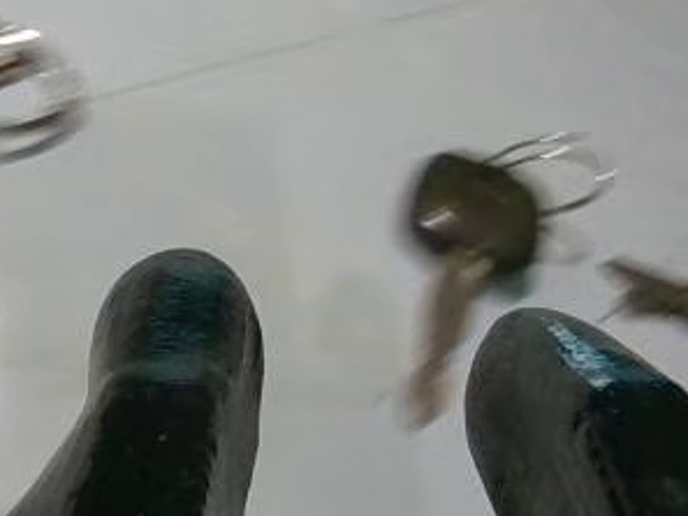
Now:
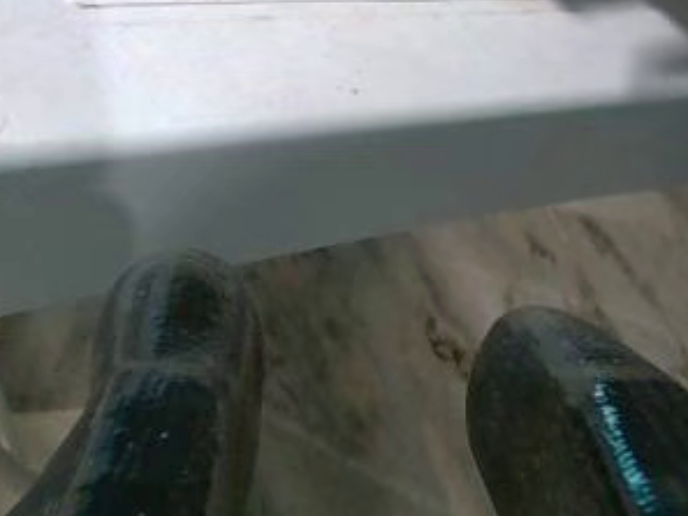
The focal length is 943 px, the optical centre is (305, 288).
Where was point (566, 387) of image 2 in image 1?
on the gripper
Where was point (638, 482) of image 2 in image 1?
on the gripper
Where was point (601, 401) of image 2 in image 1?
on the gripper
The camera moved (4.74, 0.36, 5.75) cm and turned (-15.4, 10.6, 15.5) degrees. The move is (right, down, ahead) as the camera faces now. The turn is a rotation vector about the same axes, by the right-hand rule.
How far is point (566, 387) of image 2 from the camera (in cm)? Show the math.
Same point in image 1: it moves with the camera, so can't triangulate
Depth by eye ≈ 7.7 cm
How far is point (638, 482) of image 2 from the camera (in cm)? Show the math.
Same point in image 1: it moves with the camera, so can't triangulate
Depth by eye ≈ 6.7 cm
